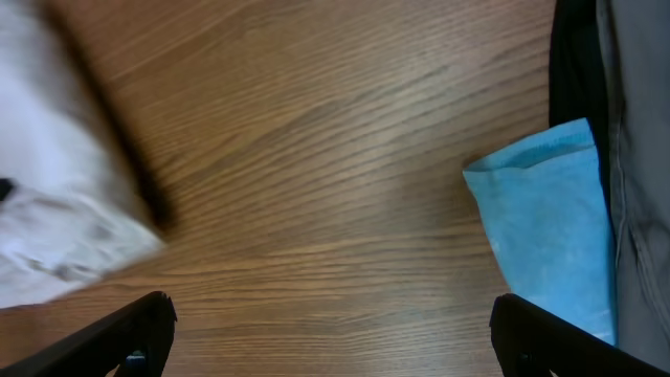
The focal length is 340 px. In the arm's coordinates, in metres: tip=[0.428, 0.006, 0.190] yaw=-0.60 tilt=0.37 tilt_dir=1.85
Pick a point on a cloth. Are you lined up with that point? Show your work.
Cloth: pixel (534, 182)
Spot straight below the gripper: (400, 184)
Error right in the picture ≈ 0.095 m
Error up in the picture ≈ 0.010 m
Picture right, in the arm's axes = (cos(yaw), sin(yaw)) = (cos(-0.60), sin(-0.60)) = (0.825, -0.565)
Picture up, in the arm's axes = (-sin(yaw), cos(yaw)) = (0.565, 0.825)
Move = error right * picture right + error up * picture up = 0.095 * (0.825, -0.565) + 0.010 * (0.565, 0.825) = (0.084, -0.045) m
Target = tip + move = (0.428, 0.006) + (0.084, -0.045) = (0.512, -0.039) m
Length of the move = sqrt(0.084^2 + (-0.045)^2) = 0.095 m
Lined up (within 0.02 m)? 0.095 >= 0.02, so no
